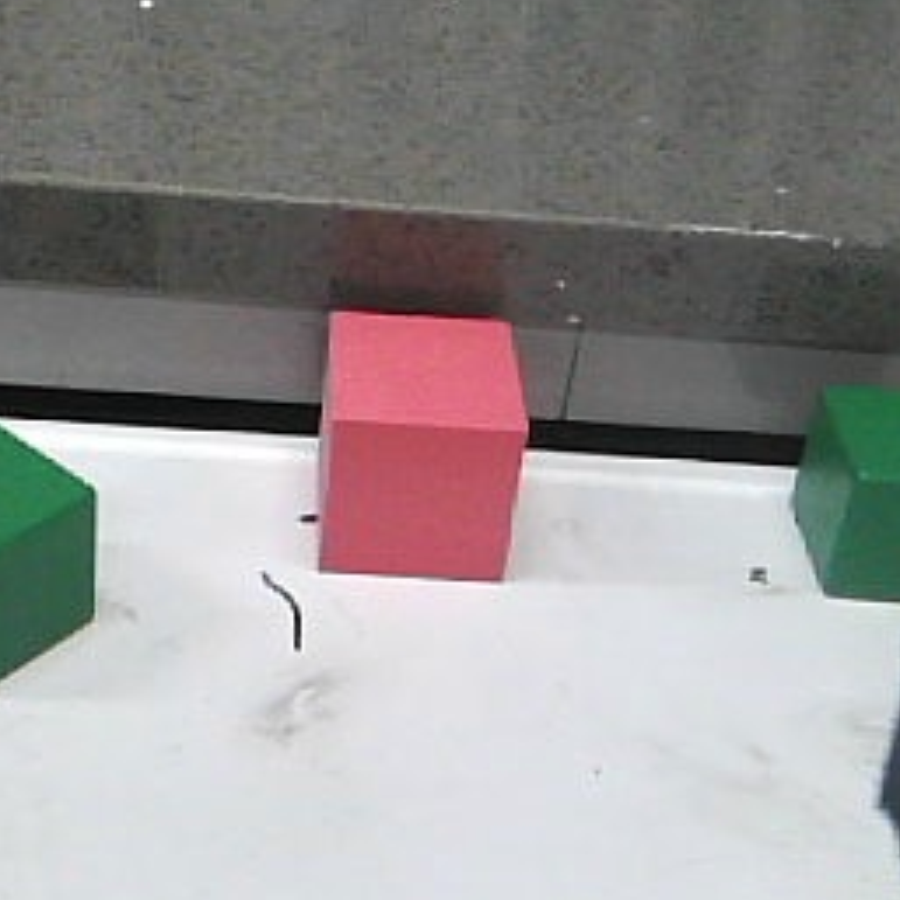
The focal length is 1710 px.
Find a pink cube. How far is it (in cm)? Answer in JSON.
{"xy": [428, 390], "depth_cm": 52.1}
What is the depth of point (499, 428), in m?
0.51
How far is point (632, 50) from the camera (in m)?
0.67
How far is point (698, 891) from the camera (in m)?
0.44
